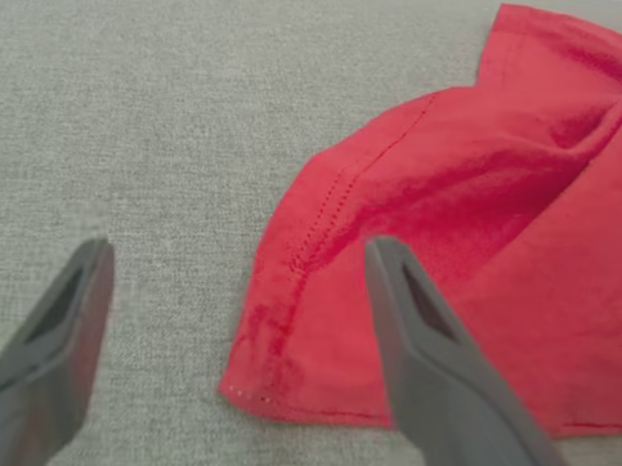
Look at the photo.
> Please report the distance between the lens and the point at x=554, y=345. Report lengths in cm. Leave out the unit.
18.6
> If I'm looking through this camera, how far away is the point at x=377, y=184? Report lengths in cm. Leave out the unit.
20.5
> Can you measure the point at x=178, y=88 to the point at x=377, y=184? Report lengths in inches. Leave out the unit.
4.2
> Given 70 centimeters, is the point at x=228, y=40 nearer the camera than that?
Yes.
